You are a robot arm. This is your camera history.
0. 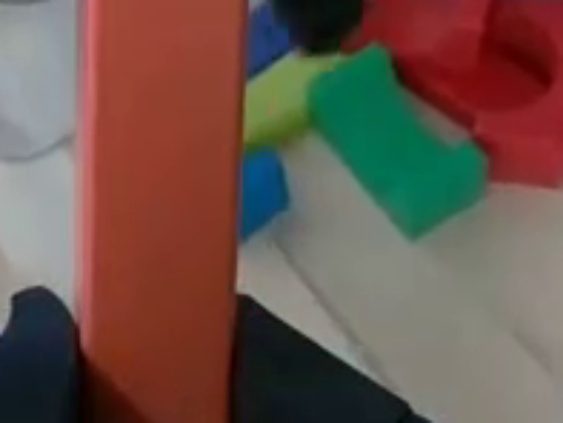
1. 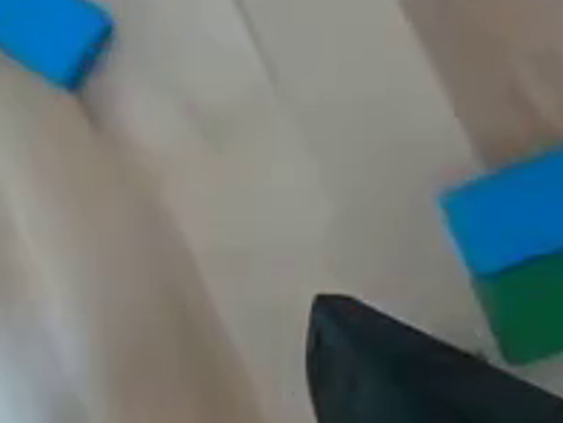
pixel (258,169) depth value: 28cm
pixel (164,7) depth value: 28cm
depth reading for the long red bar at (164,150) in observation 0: 8cm
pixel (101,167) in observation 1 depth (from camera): 28cm
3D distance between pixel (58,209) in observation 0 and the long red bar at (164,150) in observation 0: 29cm
